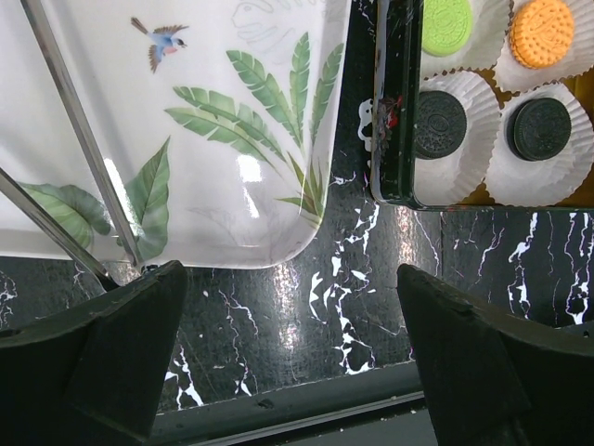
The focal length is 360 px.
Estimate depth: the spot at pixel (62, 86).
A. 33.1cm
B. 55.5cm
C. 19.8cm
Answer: C
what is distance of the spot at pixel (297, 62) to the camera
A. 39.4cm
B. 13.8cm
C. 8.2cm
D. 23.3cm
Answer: D
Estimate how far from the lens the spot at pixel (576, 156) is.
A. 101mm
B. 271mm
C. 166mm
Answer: B
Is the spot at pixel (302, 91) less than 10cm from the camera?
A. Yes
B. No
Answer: B
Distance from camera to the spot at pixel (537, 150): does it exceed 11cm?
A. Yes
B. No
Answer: A
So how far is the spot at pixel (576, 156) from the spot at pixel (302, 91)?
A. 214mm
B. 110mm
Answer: A
